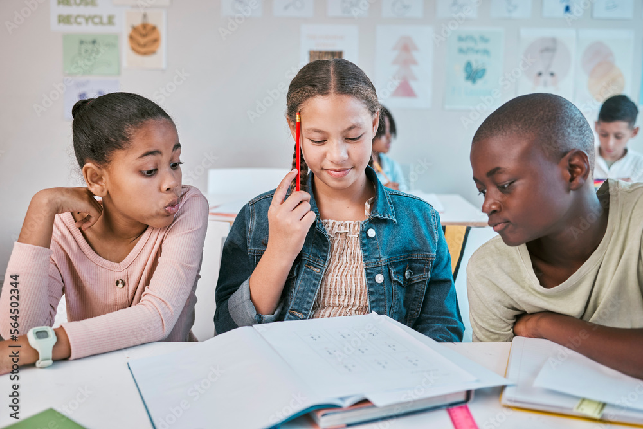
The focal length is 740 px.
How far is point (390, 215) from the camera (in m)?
1.087
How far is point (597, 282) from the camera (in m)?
0.904
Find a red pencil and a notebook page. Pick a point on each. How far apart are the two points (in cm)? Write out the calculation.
Red pencil: at (299, 152), depth ~ 105.9 cm
Notebook page: at (357, 355), depth ~ 78.4 cm
Difference in the image plane ~ 25.0 cm
Depth difference = 105.9 - 78.4 = 27.5 cm
Total distance = sqrt(difference in the image plane**2 + depth difference**2) = sqrt(25.0**2 + 27.5**2) = 37.2 cm
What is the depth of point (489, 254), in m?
0.977
